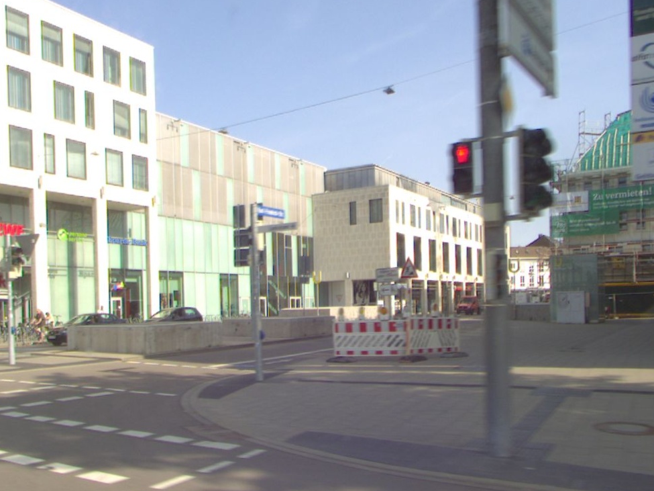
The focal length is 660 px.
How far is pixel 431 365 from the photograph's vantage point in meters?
15.7

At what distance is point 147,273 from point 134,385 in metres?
38.2

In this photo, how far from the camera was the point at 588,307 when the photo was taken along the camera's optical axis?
133ft

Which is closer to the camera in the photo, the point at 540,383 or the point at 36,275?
the point at 540,383

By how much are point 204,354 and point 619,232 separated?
167 ft

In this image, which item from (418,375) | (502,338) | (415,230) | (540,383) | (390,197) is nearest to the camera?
(502,338)

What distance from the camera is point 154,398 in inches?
452

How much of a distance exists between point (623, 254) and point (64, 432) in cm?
5659

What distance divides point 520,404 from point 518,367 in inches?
192

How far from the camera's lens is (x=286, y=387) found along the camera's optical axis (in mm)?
12537

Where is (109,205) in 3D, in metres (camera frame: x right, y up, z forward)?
(-16.65, 2.89, 49.82)

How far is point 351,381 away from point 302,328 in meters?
15.5

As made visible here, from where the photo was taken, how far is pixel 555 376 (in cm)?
1290

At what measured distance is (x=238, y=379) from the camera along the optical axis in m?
14.1

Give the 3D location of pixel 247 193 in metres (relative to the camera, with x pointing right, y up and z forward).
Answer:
(-8.18, 5.02, 67.35)

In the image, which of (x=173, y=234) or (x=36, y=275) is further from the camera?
(x=173, y=234)

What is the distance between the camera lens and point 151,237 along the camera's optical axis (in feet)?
165

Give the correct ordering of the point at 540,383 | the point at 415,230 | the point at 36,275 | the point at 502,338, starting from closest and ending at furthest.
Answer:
1. the point at 502,338
2. the point at 540,383
3. the point at 36,275
4. the point at 415,230

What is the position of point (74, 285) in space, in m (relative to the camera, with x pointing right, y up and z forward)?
(-18.69, -2.84, 47.59)

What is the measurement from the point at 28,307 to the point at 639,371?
43.5m

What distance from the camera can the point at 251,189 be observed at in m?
68.1

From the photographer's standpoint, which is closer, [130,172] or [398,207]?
[130,172]

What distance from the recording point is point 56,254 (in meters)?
46.3
